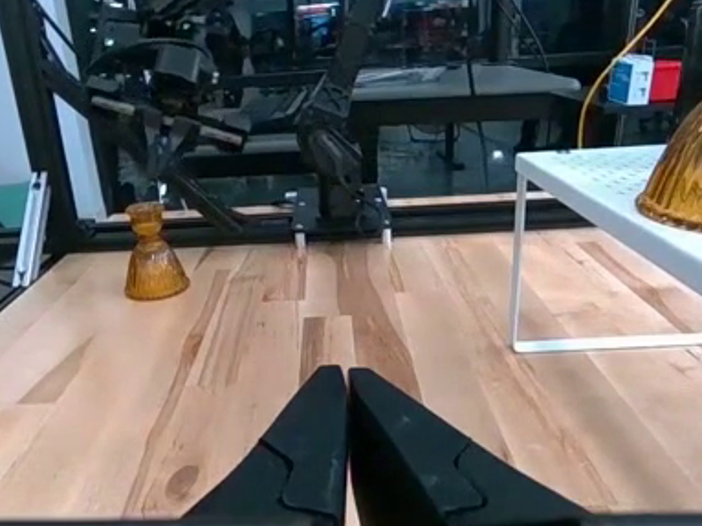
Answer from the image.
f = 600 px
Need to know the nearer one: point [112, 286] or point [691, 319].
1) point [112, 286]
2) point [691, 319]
2

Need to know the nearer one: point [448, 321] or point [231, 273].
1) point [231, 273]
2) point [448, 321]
2

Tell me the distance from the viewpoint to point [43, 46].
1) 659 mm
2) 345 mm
1

